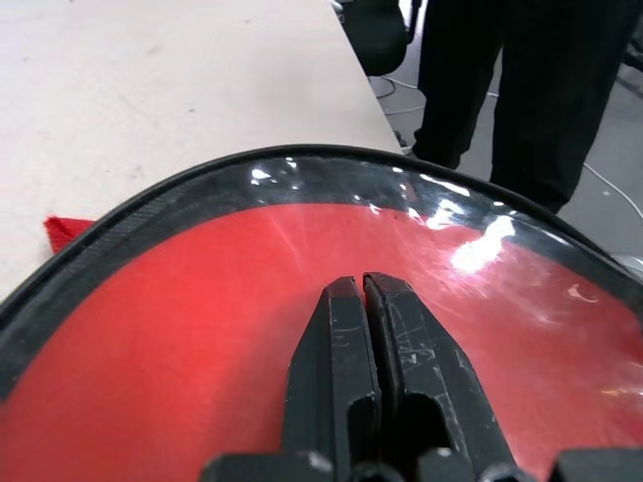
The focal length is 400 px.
real distance point (161,293) to point (549,354): 11 centimeters
point (549,354) distance from viewpoint: 11 centimeters
deeper of point (208,256) and point (301,90): Point (301,90)
camera-nearest of point (239,101) and point (476,270): Point (476,270)
which nearer point (161,293) vs point (463,395): Point (463,395)
distance between point (239,101) and point (476,270): 15 centimeters
